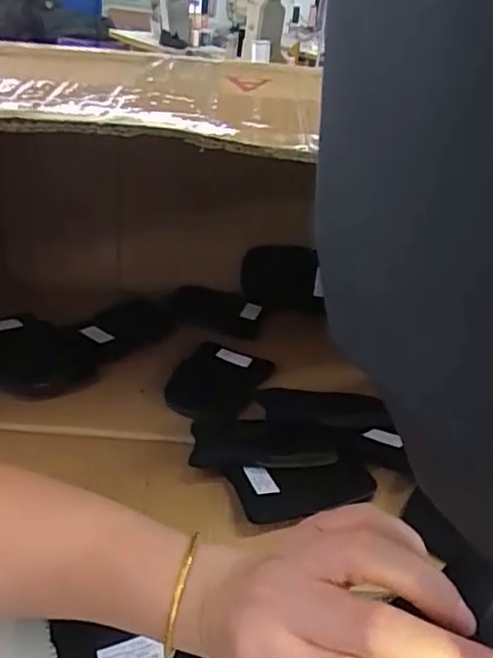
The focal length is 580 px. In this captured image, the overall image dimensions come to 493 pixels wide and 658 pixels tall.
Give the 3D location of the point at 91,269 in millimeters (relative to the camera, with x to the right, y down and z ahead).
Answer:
(-241, -93, 909)

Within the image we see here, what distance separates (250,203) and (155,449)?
376 millimetres

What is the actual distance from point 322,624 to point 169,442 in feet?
1.175

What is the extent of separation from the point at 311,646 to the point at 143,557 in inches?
5.19

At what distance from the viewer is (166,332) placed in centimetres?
71.6

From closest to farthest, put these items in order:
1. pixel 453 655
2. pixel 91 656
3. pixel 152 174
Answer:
pixel 453 655 → pixel 91 656 → pixel 152 174

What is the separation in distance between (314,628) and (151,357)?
47.6cm

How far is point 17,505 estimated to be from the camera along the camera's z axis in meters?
0.326

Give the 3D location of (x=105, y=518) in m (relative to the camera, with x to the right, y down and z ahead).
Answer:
(-0.078, 0.104, 0.322)

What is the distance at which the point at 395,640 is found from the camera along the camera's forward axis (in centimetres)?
18.9

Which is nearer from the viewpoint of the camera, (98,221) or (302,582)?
(302,582)

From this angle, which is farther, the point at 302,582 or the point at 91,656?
the point at 91,656

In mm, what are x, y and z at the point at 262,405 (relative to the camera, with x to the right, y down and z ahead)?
(17, 78, 595)

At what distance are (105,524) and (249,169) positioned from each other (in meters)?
0.481

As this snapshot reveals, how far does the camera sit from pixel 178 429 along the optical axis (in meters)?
0.566

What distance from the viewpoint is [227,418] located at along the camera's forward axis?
57.3cm

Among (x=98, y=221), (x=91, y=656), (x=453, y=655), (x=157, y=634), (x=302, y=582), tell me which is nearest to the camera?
(x=453, y=655)

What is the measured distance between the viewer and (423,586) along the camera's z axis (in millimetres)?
205

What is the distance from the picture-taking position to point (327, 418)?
1.839ft

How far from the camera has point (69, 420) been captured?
56.3cm

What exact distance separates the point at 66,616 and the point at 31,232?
25.27 inches

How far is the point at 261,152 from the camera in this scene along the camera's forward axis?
0.960ft

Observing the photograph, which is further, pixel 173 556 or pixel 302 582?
pixel 173 556
